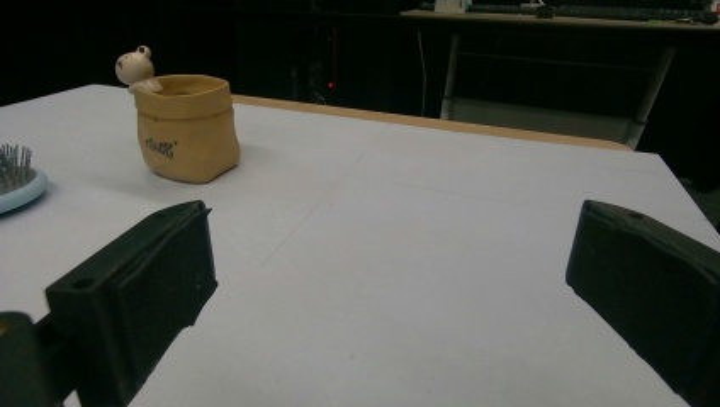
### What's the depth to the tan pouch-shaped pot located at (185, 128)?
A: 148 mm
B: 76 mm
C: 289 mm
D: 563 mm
C: 289 mm

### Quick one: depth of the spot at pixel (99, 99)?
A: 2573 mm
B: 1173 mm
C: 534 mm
C: 534 mm

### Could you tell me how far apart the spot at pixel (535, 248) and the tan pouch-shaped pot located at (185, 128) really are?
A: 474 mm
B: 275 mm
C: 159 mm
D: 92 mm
B: 275 mm

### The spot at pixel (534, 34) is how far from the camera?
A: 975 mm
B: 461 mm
A: 975 mm

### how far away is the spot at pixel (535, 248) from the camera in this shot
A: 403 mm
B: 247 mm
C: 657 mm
B: 247 mm

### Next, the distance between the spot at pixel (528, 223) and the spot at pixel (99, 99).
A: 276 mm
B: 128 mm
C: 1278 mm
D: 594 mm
D: 594 mm

